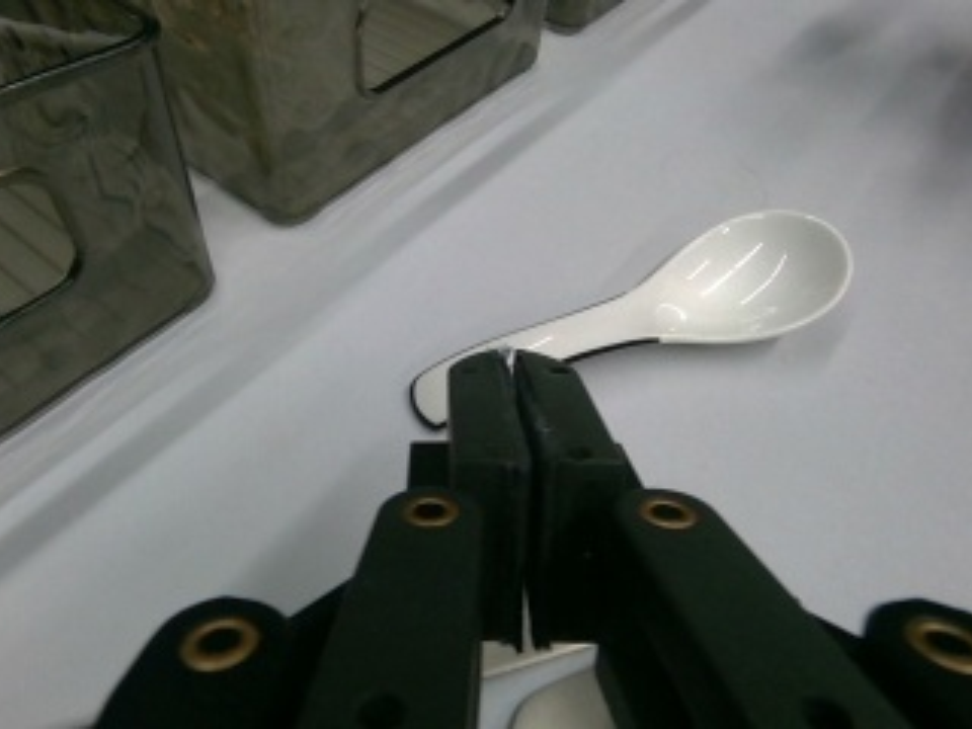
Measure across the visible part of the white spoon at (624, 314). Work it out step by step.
Physical size: about 13.1 cm
Endpoints: (418, 374), (847, 251)
Size in the image = sqrt((847 - 418)^2 + (374 - 251)^2) = 446 px
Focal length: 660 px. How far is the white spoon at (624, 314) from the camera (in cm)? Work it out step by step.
Distance = focal length * physical size / size in the image = 660 * 13.1 / 446 = 19.4 cm
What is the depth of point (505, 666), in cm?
13.7
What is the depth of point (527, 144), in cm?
25.2
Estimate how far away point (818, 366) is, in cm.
19.7
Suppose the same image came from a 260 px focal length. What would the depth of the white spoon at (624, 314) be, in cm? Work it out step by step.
Distance = focal length * physical size / size in the image = 260 * 13.1 / 446 = 7.6 cm
